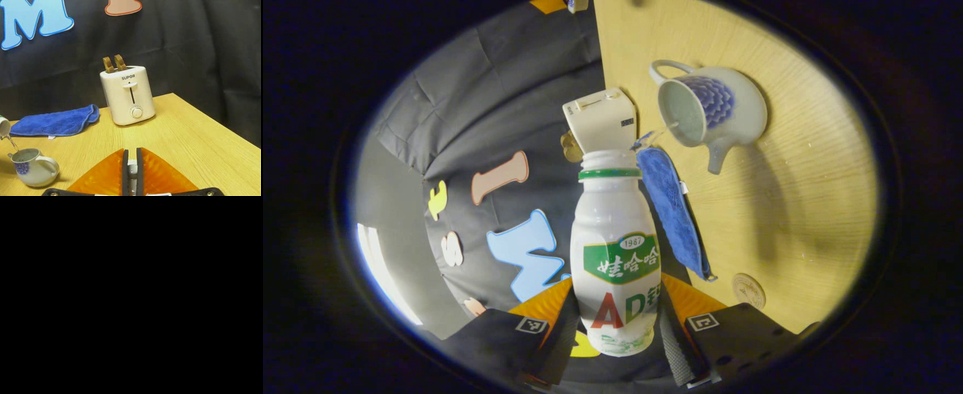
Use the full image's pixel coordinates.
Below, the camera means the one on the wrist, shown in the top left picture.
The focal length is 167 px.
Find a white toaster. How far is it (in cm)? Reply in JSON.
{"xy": [126, 95], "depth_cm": 43.7}
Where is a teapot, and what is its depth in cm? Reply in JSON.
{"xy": [34, 168], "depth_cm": 19.8}
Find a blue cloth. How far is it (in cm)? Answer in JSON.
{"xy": [52, 121], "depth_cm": 49.3}
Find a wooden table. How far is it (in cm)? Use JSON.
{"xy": [210, 168], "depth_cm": 19.1}
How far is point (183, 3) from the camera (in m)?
0.620
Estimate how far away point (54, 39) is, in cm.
63.0
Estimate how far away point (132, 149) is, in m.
0.312
